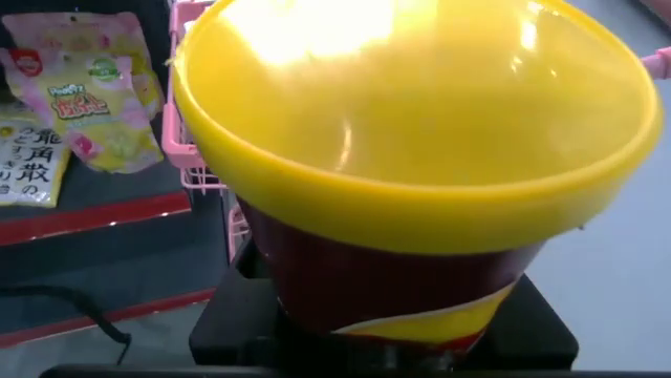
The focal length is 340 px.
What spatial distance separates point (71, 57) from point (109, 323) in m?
0.656

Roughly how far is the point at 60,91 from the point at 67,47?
3.49 inches

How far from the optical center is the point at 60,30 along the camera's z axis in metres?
0.513

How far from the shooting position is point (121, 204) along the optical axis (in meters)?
0.579

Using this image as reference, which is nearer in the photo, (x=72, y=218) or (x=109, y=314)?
(x=72, y=218)

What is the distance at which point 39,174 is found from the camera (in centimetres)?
56.4

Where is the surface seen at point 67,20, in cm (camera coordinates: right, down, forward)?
(-39.4, -25.2, 50.9)

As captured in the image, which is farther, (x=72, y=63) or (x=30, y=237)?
(x=30, y=237)

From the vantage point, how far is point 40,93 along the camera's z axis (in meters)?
0.491

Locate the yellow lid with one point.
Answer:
(418,105)

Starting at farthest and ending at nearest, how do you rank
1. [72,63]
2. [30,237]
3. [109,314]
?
[109,314] > [30,237] > [72,63]

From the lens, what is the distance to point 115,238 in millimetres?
935

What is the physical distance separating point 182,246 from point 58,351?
36.4 cm

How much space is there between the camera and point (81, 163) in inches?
23.85

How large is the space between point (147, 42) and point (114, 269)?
63.5cm

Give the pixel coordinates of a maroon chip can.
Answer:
(387, 278)

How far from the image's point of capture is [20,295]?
33.77 inches

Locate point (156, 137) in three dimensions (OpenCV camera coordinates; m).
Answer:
(-0.334, -0.099, 0.651)

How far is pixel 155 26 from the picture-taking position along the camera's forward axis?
21.76 inches
